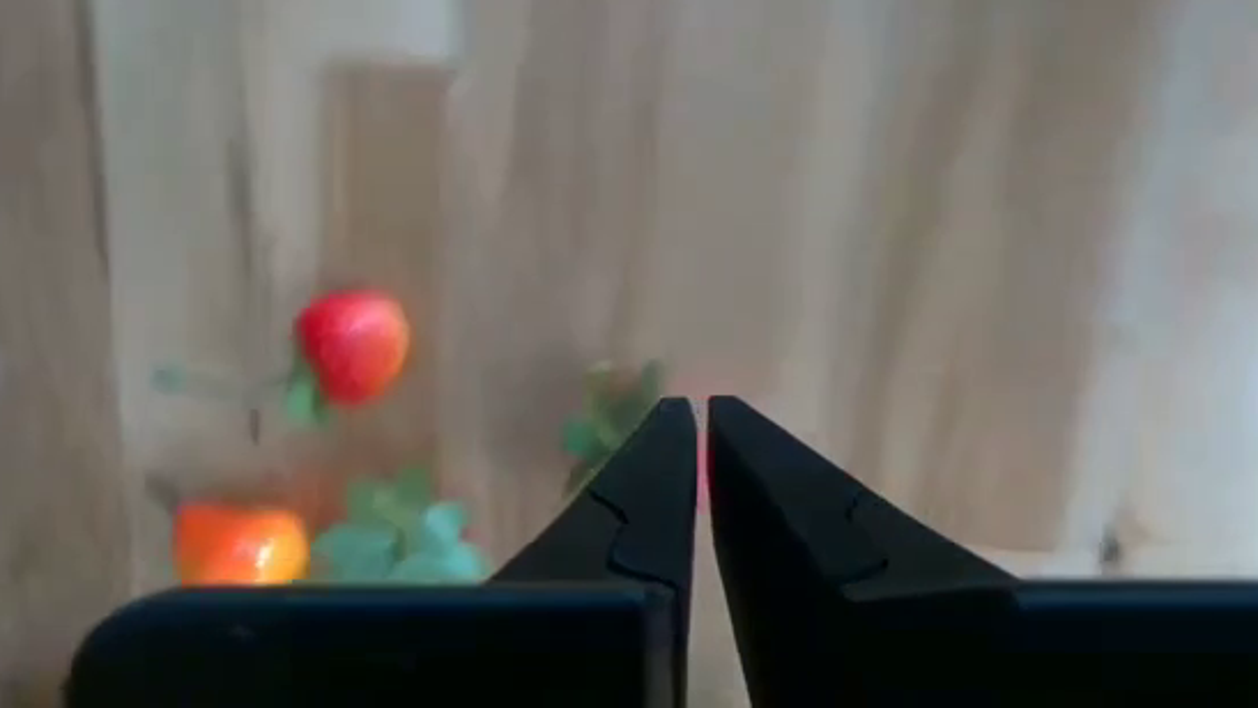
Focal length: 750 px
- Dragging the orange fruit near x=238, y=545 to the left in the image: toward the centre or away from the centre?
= away from the centre
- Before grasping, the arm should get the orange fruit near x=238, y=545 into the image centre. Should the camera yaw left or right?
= left
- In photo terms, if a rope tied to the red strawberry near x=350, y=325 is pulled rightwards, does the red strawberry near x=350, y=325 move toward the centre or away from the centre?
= toward the centre
